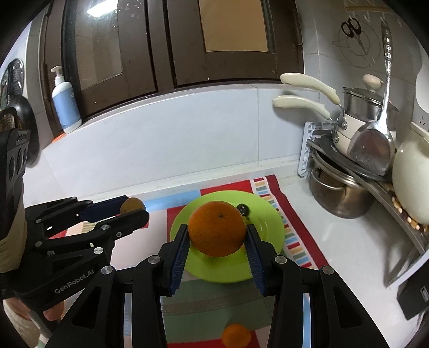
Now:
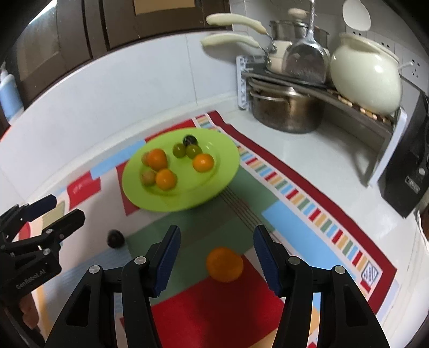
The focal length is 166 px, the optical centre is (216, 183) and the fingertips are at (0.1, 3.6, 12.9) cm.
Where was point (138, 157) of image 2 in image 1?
[190, 209]
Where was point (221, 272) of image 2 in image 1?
[230, 343]
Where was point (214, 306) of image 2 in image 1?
out of view
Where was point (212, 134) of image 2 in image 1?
[265, 206]
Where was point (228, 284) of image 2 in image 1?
out of view
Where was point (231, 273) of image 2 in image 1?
[238, 345]
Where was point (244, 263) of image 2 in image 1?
[251, 338]
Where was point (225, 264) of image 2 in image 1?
[236, 340]
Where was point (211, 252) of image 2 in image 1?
[229, 326]
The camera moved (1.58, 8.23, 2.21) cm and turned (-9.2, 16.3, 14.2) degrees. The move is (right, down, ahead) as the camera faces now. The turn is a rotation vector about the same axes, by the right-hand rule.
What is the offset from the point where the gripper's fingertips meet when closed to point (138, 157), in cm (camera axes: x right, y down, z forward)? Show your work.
Match in image 1: (190, 209)
Lens distortion: too large to triangulate
Depth ≈ 31.6 cm
Right of the camera ≈ -16.3 cm
Down from the camera ≈ -5.5 cm
From the fingertips = (right, down, depth) - fingertips = (-16.3, -5.5, 31.6) - (0.1, 3.6, 12.9) = (-16.4, -9.1, 18.7) cm
If I closed now, would that point be between the fingertips? no
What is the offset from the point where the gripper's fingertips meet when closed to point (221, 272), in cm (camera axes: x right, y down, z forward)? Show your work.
Match in image 1: (230, 343)
Lens distortion: too large to triangulate
Depth ≈ 14.9 cm
Right of the camera ≈ 0.5 cm
Down from the camera ≈ 8.9 cm
From the fingertips = (right, down, depth) - fingertips = (0.5, 8.9, 14.9) - (0.1, 3.6, 12.9) = (0.4, 5.3, 2.0) cm
If I closed now, would that point be between the fingertips? no
